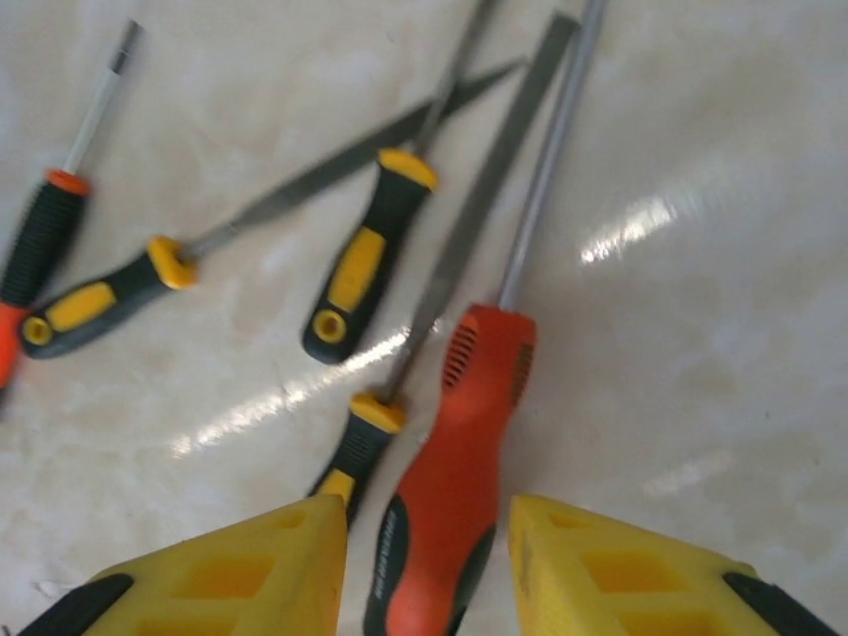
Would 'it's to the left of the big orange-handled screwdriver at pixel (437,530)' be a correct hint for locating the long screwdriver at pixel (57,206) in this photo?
yes
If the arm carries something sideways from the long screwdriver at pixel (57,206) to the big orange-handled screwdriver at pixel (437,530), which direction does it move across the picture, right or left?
right
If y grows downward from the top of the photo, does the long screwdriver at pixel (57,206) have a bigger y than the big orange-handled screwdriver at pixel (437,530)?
no
